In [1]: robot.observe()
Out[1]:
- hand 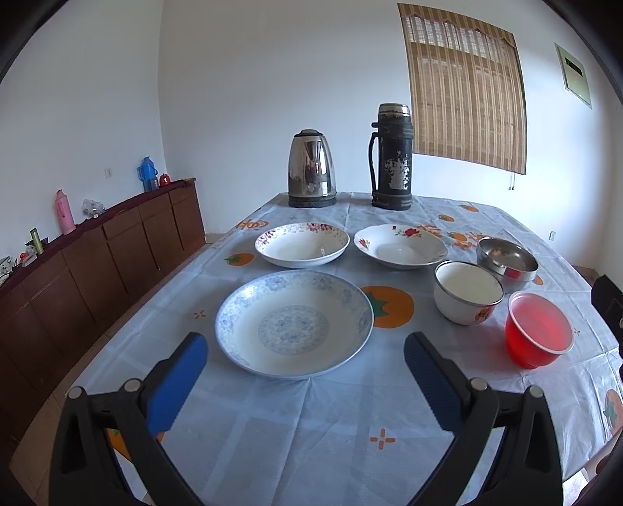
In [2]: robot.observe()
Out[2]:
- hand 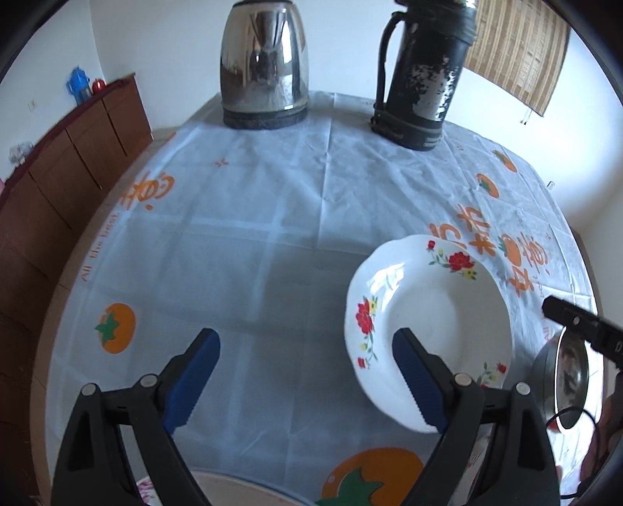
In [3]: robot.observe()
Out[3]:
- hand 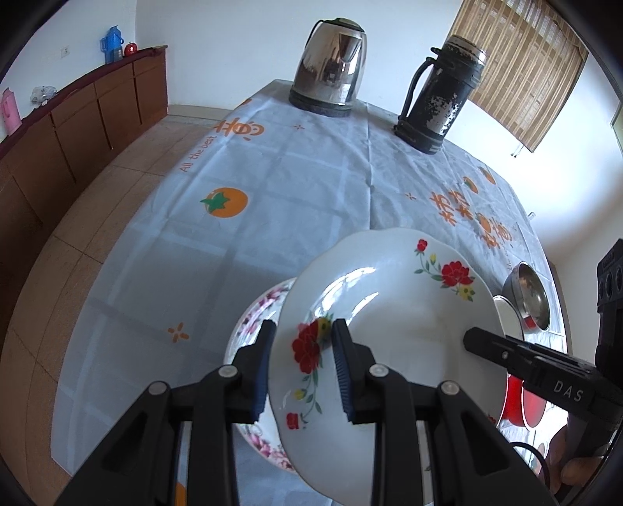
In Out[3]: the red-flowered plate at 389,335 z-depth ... 142mm
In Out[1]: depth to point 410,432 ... 154mm
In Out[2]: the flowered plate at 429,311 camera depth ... 204mm
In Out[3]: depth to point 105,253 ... 994mm
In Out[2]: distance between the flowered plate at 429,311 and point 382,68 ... 366mm
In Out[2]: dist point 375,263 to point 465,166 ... 339mm
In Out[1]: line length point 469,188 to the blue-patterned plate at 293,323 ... 2108mm
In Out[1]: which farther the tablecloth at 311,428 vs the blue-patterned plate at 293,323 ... the blue-patterned plate
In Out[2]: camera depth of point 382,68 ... 267mm
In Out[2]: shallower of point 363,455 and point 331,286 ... point 363,455
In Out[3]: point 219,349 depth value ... 192mm
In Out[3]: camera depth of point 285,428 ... 84mm
